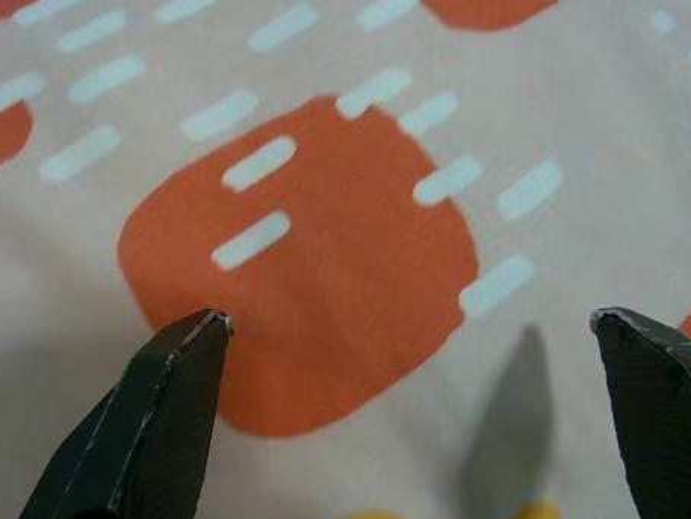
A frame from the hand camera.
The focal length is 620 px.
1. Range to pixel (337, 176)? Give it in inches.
Maybe 5.0 inches.
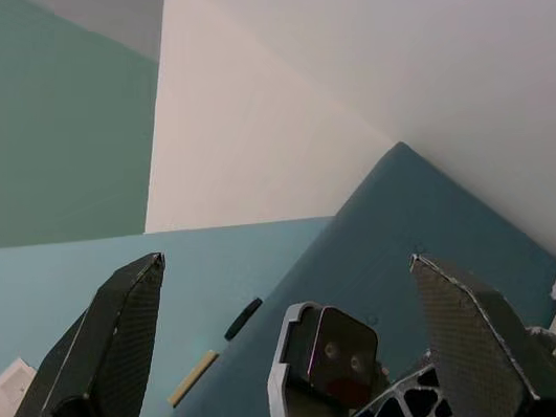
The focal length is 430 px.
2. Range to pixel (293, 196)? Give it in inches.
Maybe 39.4 inches.
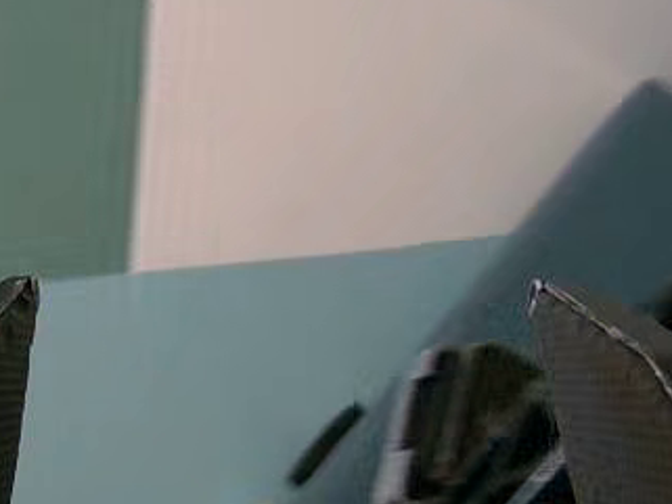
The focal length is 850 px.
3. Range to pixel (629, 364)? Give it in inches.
Maybe 3.7 inches.
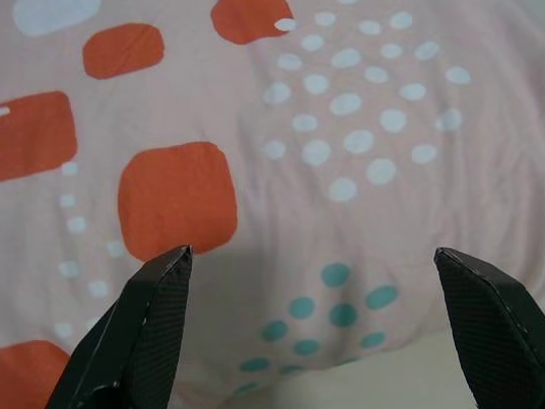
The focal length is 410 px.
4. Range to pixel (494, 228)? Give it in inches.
Maybe 8.1 inches.
